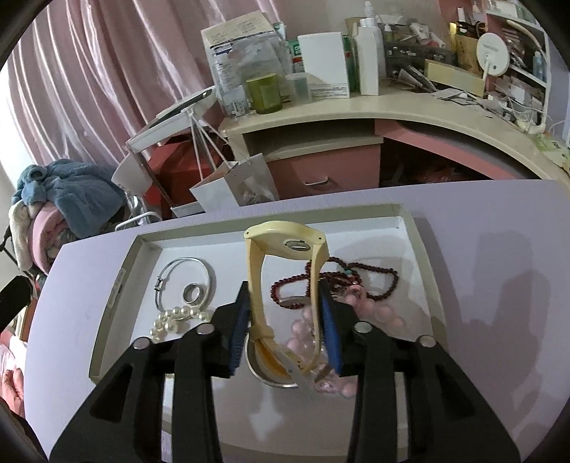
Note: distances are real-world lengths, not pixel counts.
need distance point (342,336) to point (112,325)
231 millimetres

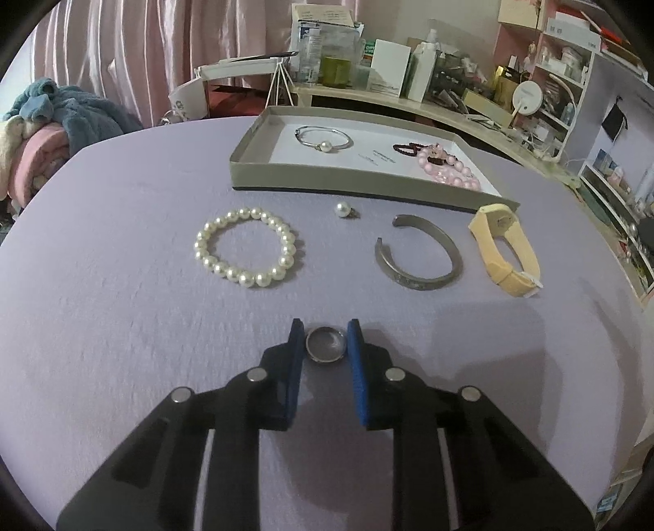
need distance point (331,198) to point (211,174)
123 millimetres

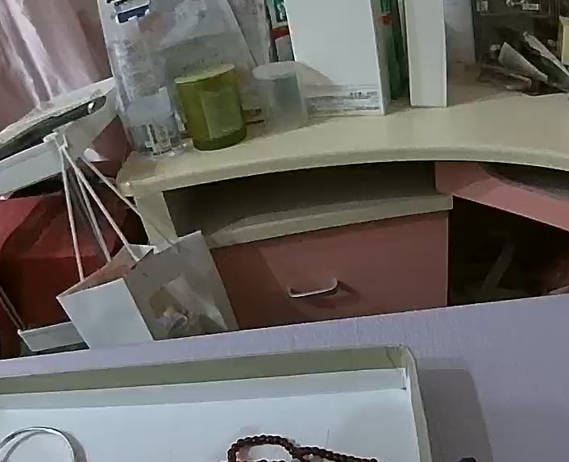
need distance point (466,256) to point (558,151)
393 millimetres

